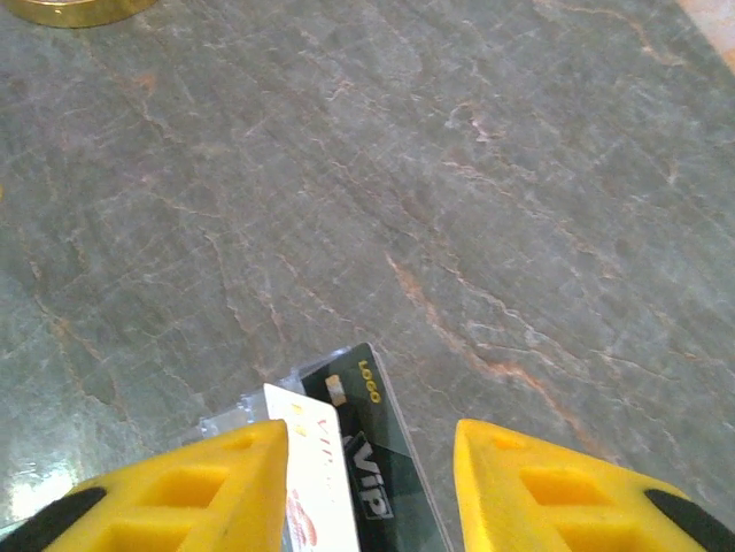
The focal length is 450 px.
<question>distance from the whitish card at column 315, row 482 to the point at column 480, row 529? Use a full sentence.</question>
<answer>The whitish card at column 315, row 482 and the point at column 480, row 529 sit about 10.1 cm from each other.</answer>
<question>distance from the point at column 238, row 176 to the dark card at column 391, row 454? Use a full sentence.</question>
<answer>The point at column 238, row 176 and the dark card at column 391, row 454 sit about 21.8 cm from each other.</answer>
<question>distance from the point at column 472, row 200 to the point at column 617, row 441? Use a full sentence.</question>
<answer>The point at column 472, row 200 and the point at column 617, row 441 sit about 17.0 cm from each other.</answer>
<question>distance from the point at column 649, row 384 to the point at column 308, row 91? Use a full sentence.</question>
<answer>The point at column 649, row 384 and the point at column 308, row 91 sit about 29.8 cm from each other.</answer>
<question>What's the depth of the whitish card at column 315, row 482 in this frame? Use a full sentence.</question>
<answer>The image puts the whitish card at column 315, row 482 at a depth of 16.2 cm.</answer>
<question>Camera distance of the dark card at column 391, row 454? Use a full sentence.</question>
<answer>The dark card at column 391, row 454 lies at roughly 15.3 cm from the camera.</answer>
